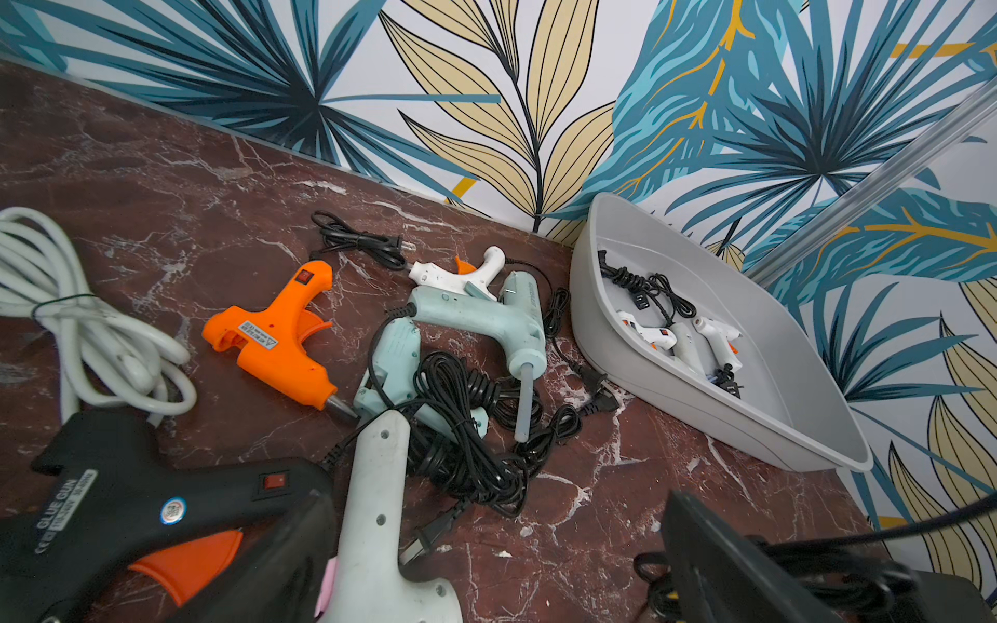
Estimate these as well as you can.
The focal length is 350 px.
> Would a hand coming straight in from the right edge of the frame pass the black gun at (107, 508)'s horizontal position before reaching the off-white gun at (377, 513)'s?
no
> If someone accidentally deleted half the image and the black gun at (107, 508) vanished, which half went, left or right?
left
